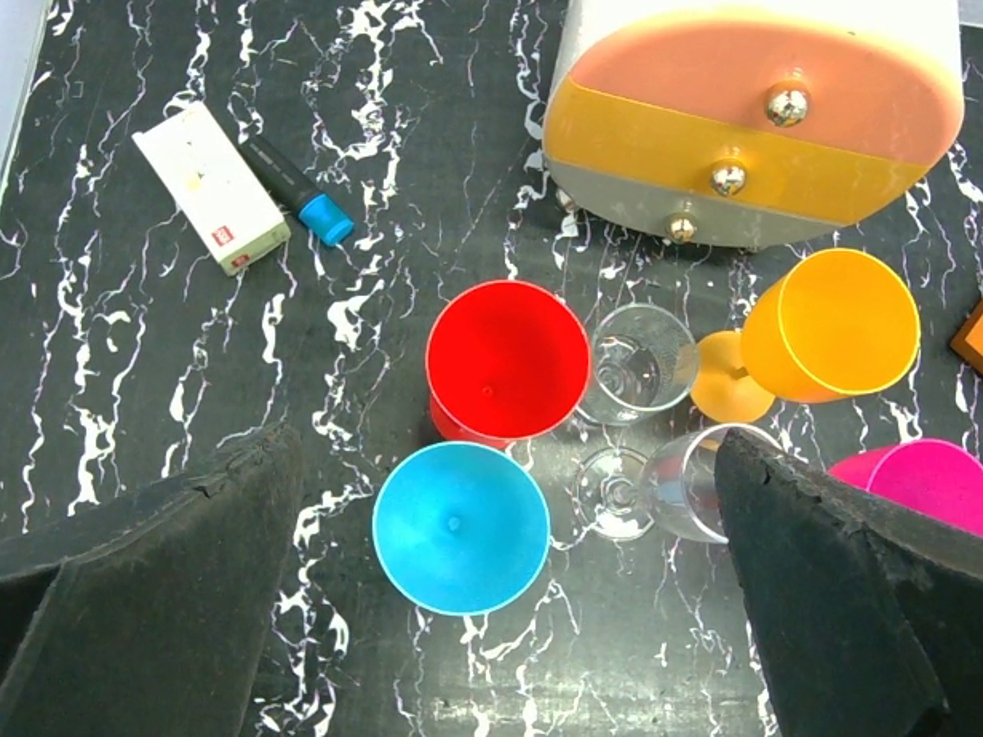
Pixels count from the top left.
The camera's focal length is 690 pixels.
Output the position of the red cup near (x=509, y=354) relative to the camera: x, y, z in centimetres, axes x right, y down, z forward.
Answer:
(-0.6, -0.4, 42.2)
